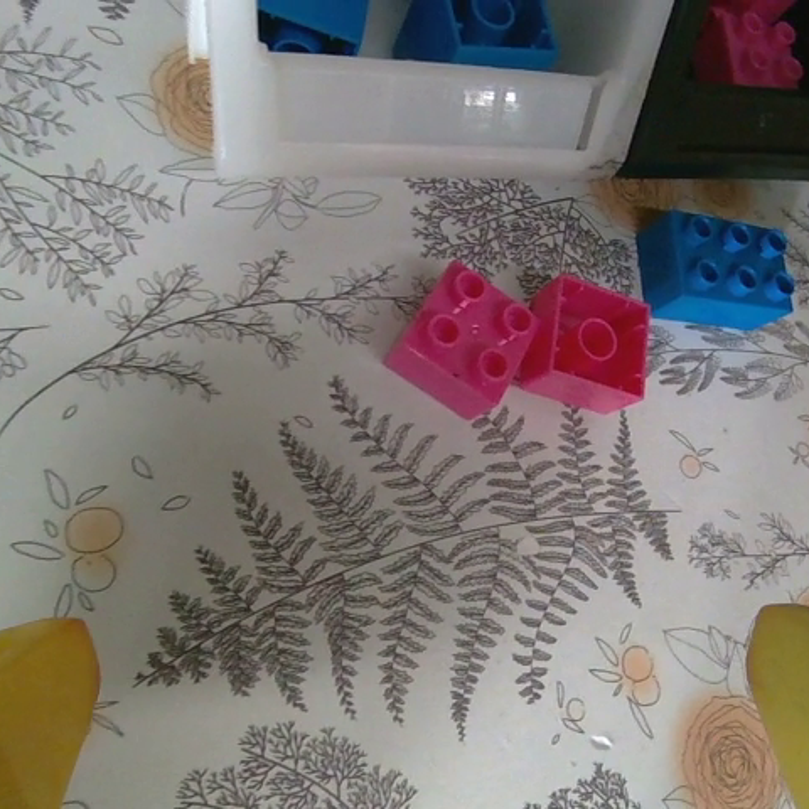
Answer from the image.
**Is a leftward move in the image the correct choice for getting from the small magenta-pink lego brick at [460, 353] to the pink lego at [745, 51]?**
no

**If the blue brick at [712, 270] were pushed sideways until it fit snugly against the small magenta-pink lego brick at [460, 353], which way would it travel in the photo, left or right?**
left

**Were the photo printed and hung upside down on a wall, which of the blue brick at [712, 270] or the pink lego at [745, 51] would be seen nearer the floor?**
the pink lego

